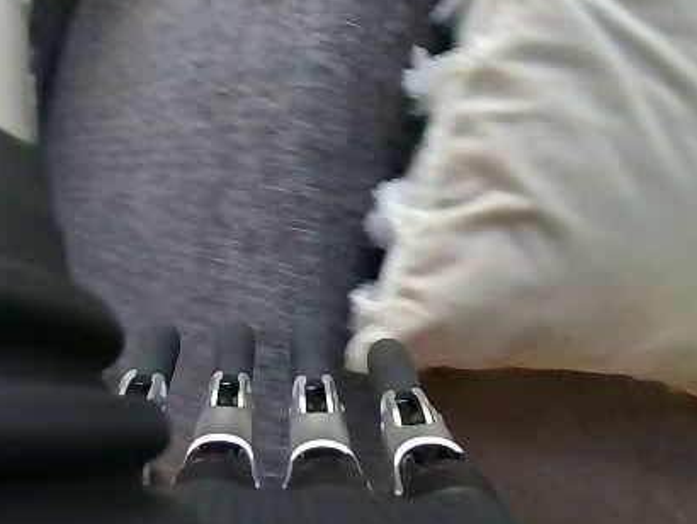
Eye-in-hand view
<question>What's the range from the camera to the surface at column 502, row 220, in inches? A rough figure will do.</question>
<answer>Estimated at 11 in.</answer>
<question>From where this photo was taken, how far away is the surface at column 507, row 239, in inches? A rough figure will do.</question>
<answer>11 in, roughly.</answer>
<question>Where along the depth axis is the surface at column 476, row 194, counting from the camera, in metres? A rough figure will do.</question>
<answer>0.29 m.</answer>
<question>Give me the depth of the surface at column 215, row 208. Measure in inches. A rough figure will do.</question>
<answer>About 14 in from the camera.</answer>
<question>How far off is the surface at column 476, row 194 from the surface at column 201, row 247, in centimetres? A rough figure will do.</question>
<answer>That's roughly 19 cm.</answer>
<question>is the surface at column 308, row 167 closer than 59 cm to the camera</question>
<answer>yes</answer>
